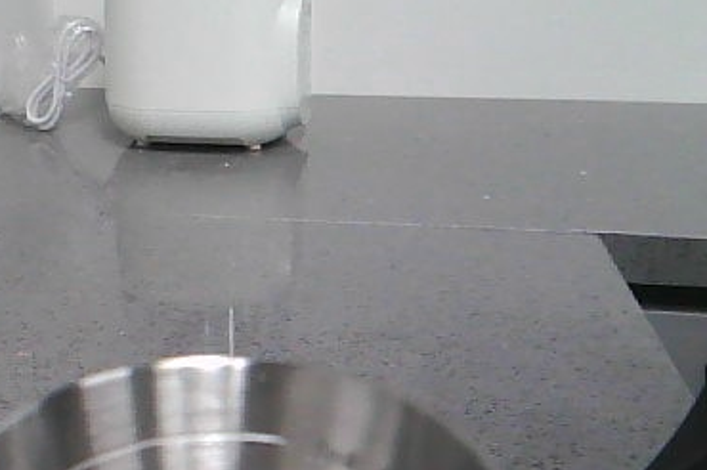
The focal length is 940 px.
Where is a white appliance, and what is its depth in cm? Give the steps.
Pixel: (205, 29)
Edge pixels: (106, 50), (308, 50)
Apparent size = 308 − 106 = 202 px
Real size ≈ 20.6 cm
Distance = focal length × real size ÷ apparent size = 940 × 20.6 ÷ 202 = 95.9 cm
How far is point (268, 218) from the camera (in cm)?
76.2
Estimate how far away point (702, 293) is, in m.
0.73
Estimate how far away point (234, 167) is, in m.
0.92
